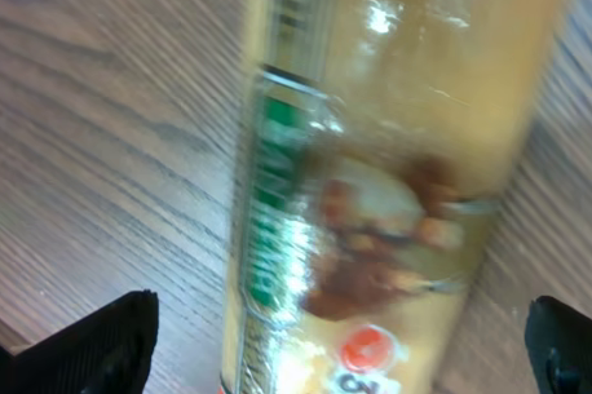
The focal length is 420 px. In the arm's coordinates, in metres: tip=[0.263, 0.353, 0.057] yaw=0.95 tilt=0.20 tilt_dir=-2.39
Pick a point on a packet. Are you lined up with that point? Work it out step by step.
Packet: at (402, 22)
Going straight down, the gripper lands at: (359, 255)
Error right in the image ≈ 0.007 m
Error up in the image ≈ 0.062 m
Image right, in the arm's axes = (cos(yaw), sin(yaw)) = (cos(0.95), sin(0.95)) = (0.582, 0.813)
Image up, in the arm's axes = (-sin(yaw), cos(yaw)) = (-0.813, 0.582)
Move = error right × image right + error up × image up = 0.007 × (0.582, 0.813) + 0.062 × (-0.813, 0.582) = (-0.046, 0.042) m
New position = tip + move = (0.263, 0.353) + (-0.046, 0.042) = (0.217, 0.395) m
Distance to move = √((-0.046)² + 0.042²) = 0.062 m
Lined up (within 0.02 m)? 0.062 ≥ 0.02, so no
